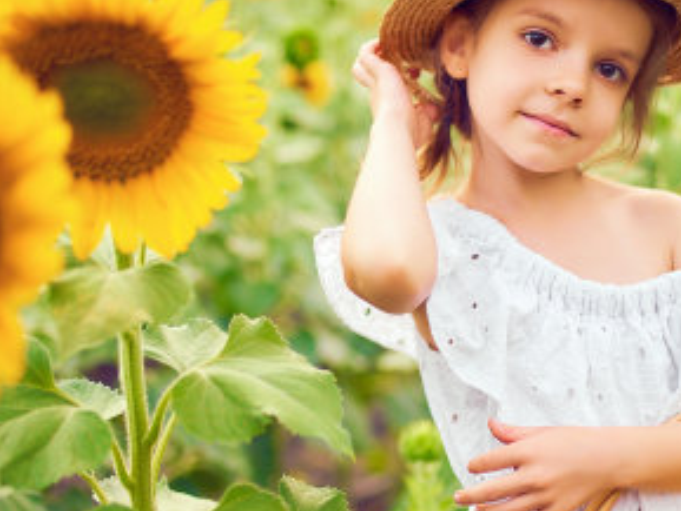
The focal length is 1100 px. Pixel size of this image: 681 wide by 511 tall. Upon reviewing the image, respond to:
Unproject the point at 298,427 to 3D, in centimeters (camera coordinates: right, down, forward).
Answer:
(-4, 15, 96)

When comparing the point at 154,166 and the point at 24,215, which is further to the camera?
the point at 154,166

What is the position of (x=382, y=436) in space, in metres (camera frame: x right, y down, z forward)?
(0.15, 0.66, 3.94)

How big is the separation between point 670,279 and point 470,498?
1.37ft

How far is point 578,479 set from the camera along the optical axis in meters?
1.31

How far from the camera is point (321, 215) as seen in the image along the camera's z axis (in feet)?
11.0

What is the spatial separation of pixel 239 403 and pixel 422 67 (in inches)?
31.5

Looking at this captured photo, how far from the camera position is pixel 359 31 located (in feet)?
15.6

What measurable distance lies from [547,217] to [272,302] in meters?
1.46

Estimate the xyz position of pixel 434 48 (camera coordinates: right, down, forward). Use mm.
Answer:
(137, -298, 1603)

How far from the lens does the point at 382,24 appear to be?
1.57 m

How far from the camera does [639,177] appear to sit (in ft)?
8.93

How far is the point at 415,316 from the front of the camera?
148 cm

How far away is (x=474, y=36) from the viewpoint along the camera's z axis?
1.52 m

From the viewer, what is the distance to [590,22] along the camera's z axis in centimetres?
140

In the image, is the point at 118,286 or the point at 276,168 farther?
the point at 276,168

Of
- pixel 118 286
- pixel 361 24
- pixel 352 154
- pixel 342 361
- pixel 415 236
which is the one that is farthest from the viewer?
pixel 361 24

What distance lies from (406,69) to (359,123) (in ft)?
8.35

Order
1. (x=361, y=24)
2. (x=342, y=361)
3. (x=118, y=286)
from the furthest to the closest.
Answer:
(x=361, y=24) > (x=342, y=361) > (x=118, y=286)

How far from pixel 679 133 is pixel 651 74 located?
1.15 meters

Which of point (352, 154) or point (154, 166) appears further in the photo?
point (352, 154)

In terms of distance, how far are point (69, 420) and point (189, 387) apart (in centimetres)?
12

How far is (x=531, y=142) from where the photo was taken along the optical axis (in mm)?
1407
